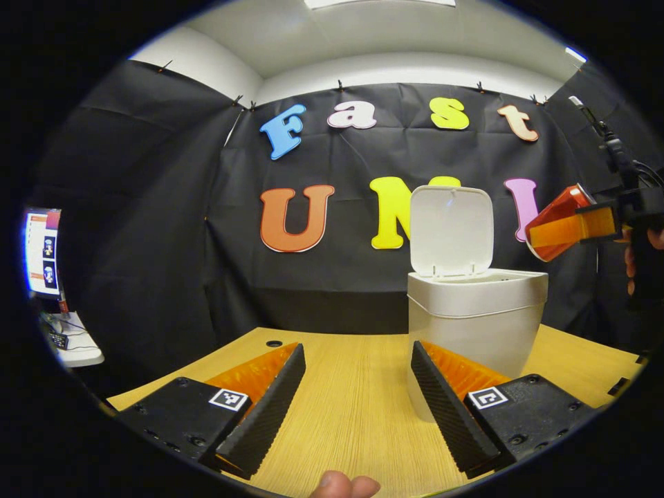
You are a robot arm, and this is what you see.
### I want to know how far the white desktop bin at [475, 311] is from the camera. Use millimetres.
192

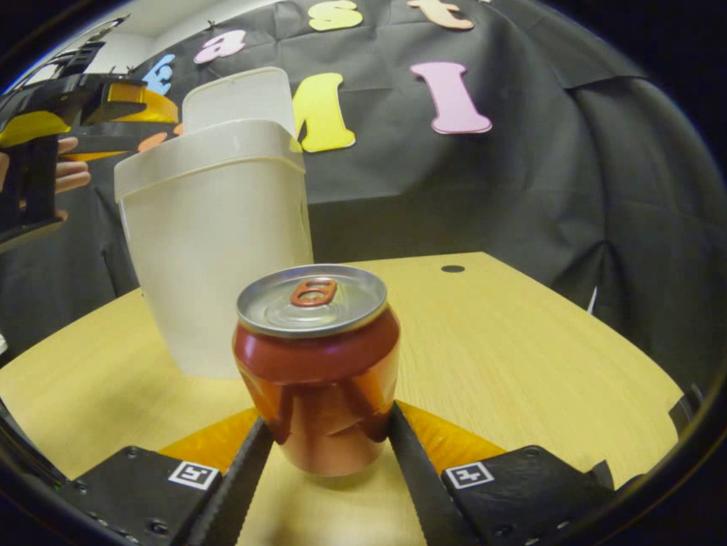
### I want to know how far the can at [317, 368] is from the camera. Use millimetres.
75

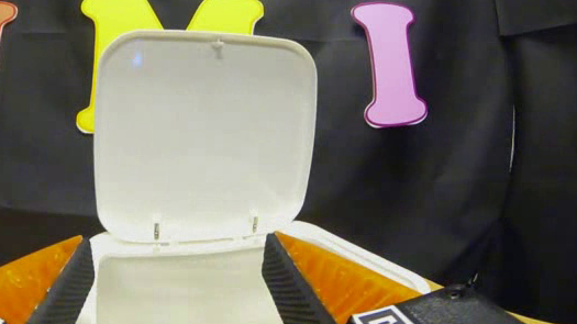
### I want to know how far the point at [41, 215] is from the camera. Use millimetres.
483

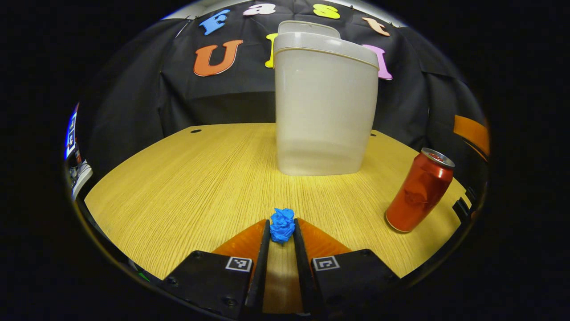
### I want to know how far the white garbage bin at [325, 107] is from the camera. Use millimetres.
182

